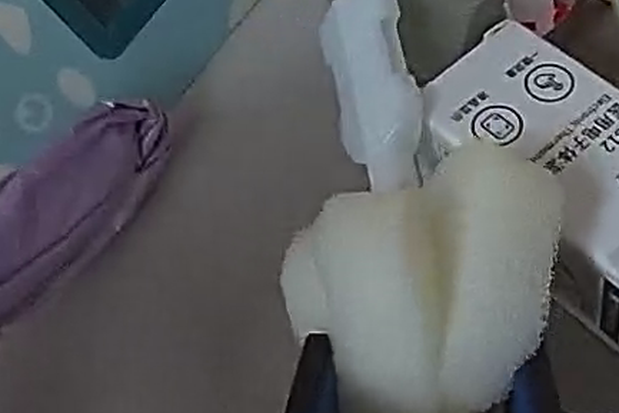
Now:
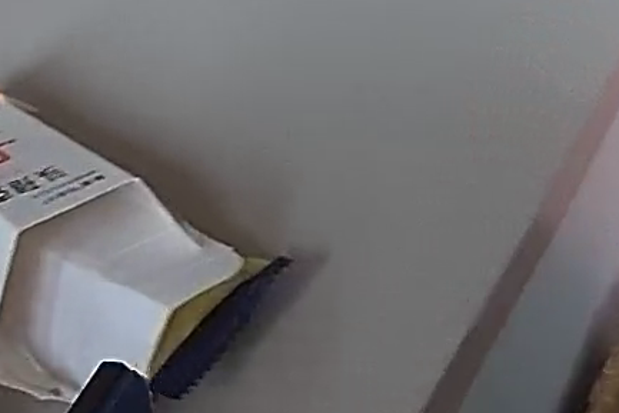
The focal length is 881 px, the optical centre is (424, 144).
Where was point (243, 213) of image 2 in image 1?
out of view
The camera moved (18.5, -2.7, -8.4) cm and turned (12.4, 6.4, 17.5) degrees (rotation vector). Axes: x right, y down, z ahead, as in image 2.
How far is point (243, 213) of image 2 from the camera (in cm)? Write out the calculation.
Match in image 1: out of view, so can't triangulate
Depth by eye ~ 24.8 cm
